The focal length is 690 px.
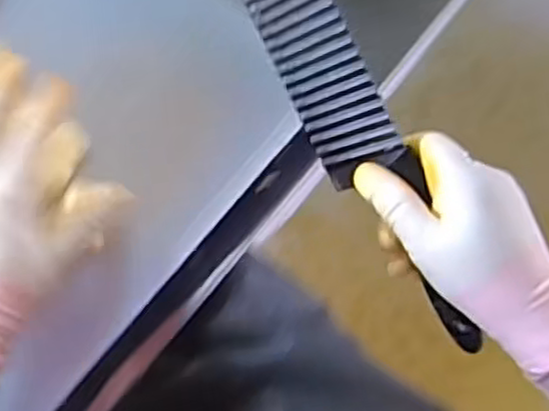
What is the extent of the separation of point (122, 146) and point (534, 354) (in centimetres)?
28.2

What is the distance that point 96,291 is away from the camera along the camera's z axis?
18.82 inches

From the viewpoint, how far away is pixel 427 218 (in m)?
0.395

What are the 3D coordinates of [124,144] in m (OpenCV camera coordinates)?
(-0.108, -0.044, 0.488)

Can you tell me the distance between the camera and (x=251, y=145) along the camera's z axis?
496mm

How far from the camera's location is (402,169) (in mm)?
409

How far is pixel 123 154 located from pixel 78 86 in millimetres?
61

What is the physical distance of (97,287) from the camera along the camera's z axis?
0.479 meters

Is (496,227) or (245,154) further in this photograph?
(245,154)

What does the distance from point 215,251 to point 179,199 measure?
4.8 cm

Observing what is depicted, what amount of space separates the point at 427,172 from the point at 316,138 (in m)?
0.068

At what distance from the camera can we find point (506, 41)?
979mm

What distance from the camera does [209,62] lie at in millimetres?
493

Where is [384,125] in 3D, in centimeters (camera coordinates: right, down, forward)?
(6.0, -4.6, 40.9)

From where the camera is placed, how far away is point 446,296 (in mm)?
400

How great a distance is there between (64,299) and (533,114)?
0.754 m

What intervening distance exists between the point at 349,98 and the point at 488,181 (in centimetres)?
8.5

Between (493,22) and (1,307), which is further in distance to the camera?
(493,22)

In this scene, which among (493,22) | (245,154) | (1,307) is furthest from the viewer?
(493,22)

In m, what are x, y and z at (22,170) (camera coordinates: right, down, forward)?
(-0.135, -0.018, 0.354)

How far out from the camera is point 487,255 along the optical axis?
38.1 centimetres

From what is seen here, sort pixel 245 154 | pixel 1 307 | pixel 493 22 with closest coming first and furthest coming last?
pixel 1 307, pixel 245 154, pixel 493 22
